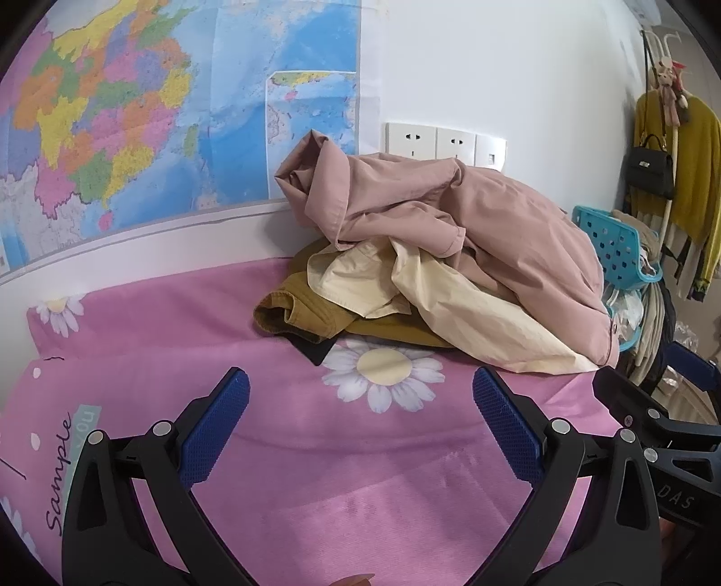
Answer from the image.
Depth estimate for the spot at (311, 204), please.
The distance from the camera to the spot at (311, 204) is 27.8 centimetres.

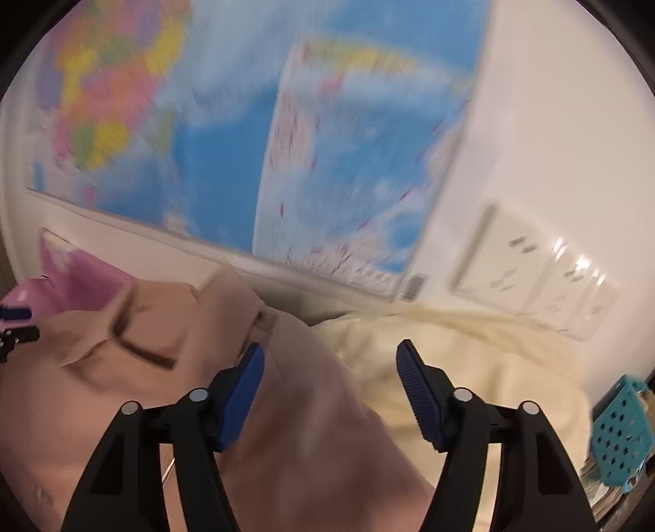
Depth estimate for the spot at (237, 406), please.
The distance from the camera to the spot at (237, 406) is 8.0 centimetres.

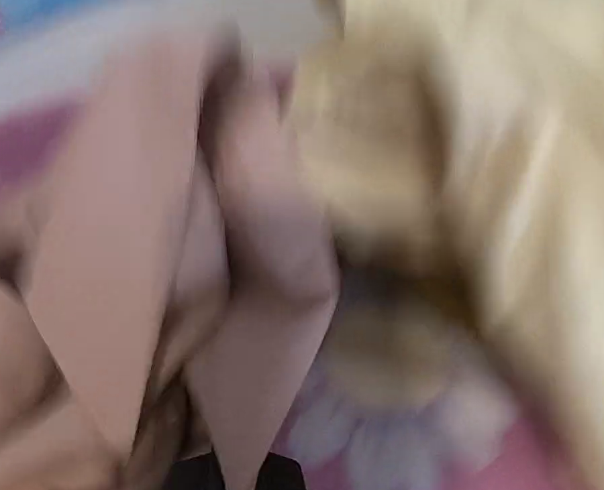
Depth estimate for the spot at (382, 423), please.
The distance from the camera to the spot at (382, 423) is 16.6 centimetres.

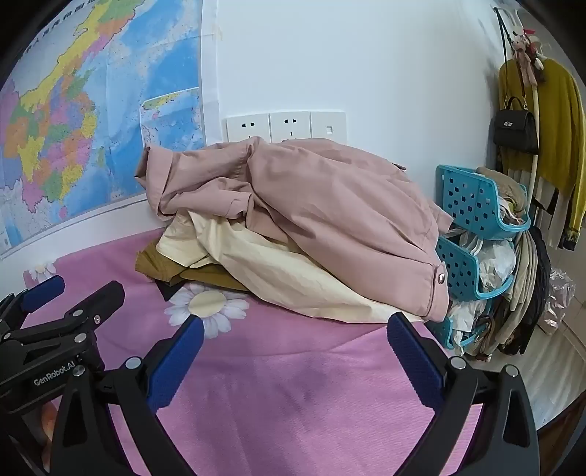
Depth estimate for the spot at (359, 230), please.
The distance from the camera to the spot at (359, 230) is 25.2 centimetres.

